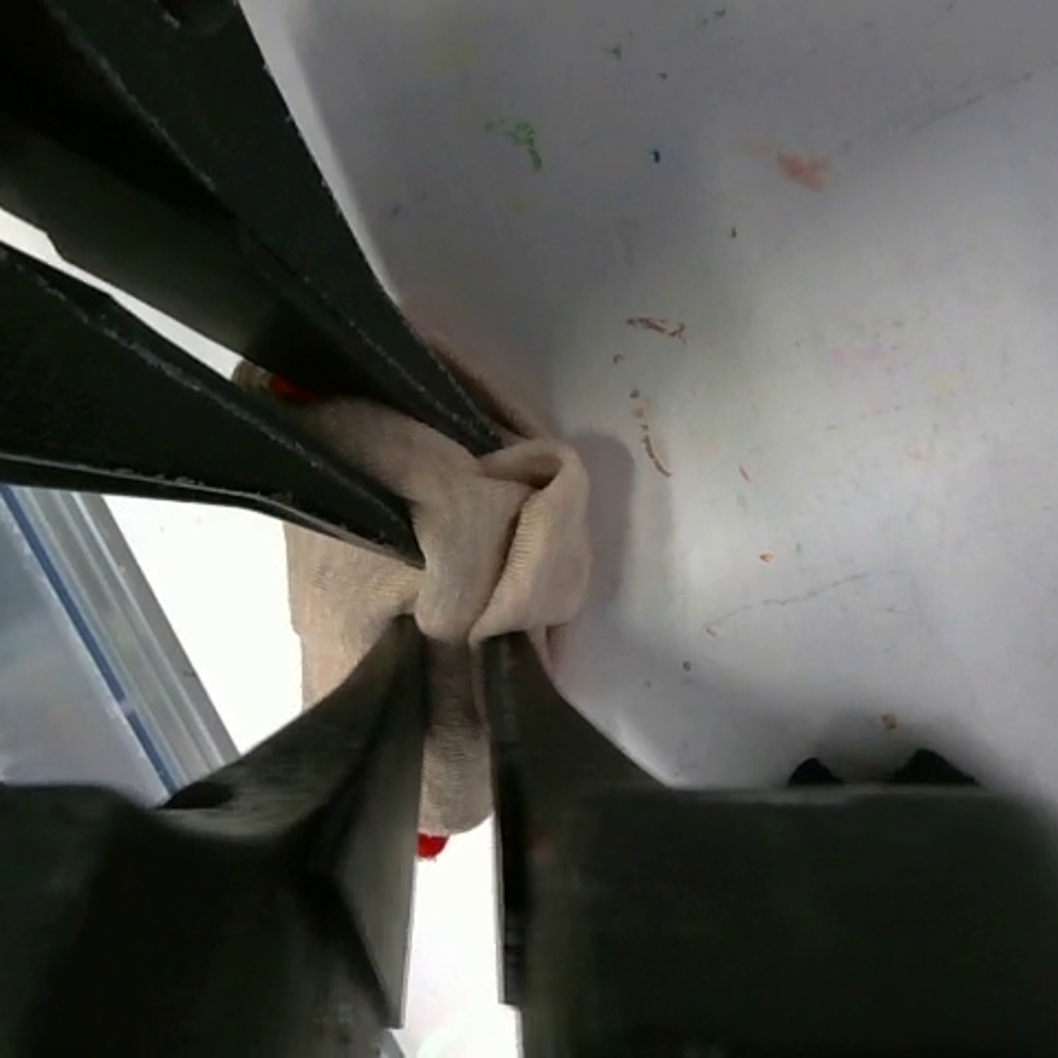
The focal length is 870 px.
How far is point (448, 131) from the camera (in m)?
0.125
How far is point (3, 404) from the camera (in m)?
0.069
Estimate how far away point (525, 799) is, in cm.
7.3
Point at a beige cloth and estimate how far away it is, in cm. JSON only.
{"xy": [499, 519], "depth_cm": 12.3}
